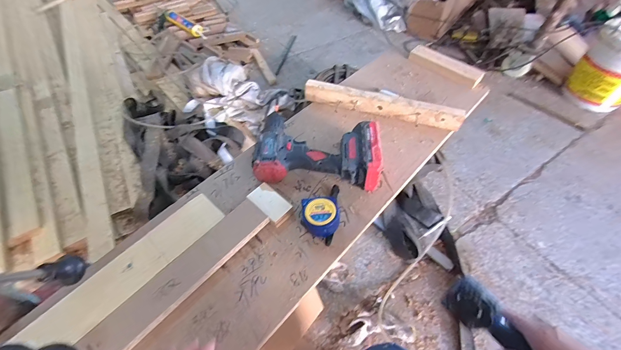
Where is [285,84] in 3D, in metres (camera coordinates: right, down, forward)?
(-0.116, -0.428, 1.434)

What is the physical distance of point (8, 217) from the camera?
33.43 inches

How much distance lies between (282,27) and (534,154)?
56.74 inches

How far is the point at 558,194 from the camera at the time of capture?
42.28 inches

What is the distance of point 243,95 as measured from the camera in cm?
128.3

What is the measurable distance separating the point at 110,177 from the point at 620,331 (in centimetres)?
154.7

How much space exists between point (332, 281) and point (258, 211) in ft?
1.466

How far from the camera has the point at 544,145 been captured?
1195 mm

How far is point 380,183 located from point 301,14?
163.9 centimetres

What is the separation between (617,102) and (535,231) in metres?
0.830

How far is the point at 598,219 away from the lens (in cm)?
100.5

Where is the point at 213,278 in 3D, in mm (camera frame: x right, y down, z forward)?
(-146, 156, 455)

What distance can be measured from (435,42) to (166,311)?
1767 mm

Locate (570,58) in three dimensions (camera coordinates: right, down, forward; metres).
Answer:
(1.279, -0.572, 1.488)

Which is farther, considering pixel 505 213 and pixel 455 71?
pixel 505 213

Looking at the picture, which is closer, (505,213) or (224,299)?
(224,299)

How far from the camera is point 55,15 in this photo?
161.9cm

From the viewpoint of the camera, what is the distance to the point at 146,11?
63.63 inches

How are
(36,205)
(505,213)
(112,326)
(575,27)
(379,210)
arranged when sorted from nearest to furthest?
(112,326)
(379,210)
(36,205)
(505,213)
(575,27)

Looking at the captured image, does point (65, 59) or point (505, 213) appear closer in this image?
point (505, 213)

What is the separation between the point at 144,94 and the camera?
4.259ft

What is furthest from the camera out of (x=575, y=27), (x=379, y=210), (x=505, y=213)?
(x=575, y=27)

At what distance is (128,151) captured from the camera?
105.2 cm
